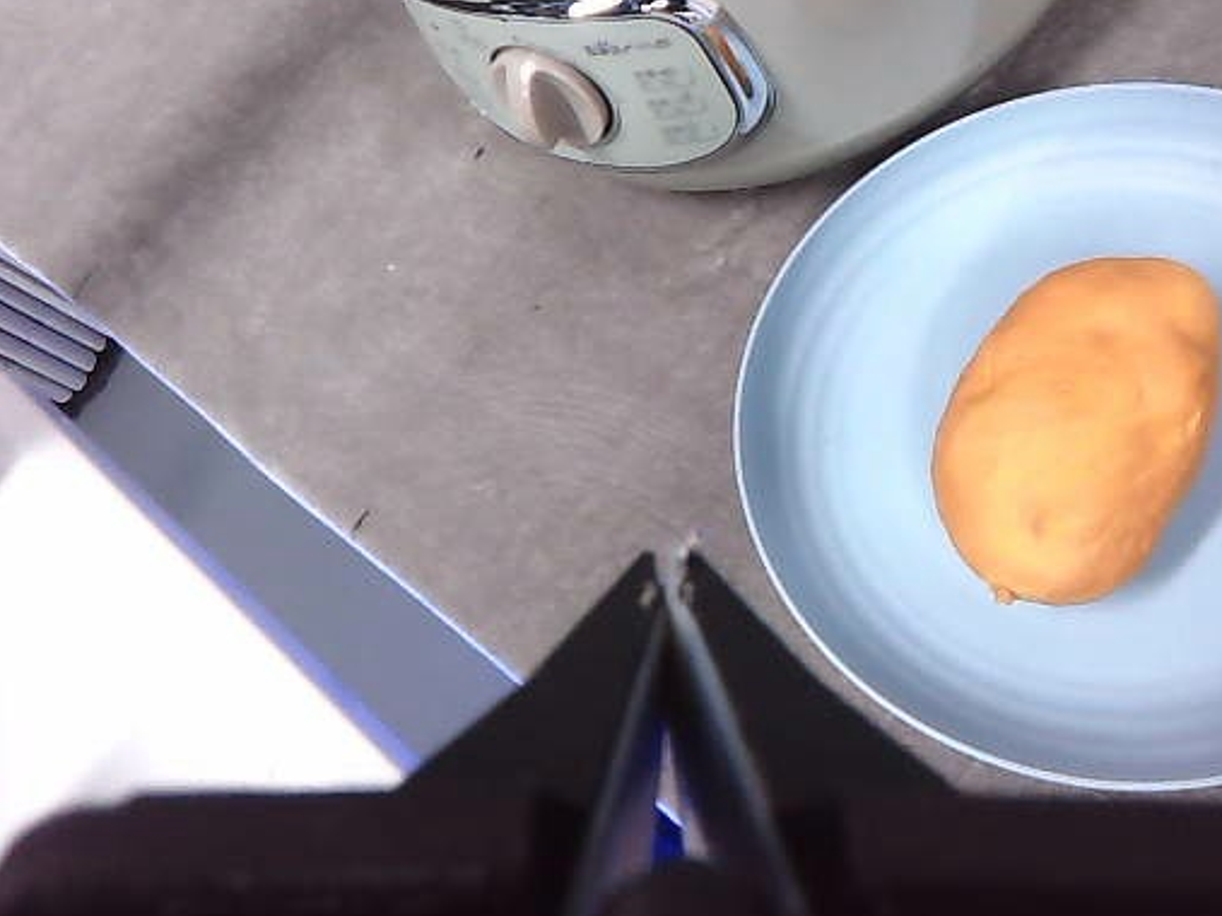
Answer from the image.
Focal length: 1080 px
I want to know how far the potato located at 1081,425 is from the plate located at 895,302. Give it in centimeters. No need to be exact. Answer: Looks like 10 centimeters.
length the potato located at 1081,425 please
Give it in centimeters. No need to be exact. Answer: around 9 centimeters
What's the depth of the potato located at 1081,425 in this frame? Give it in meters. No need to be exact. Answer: Depth: 0.26 meters.
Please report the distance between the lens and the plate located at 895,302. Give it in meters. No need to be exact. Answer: Roughly 0.35 meters from the viewpoint.
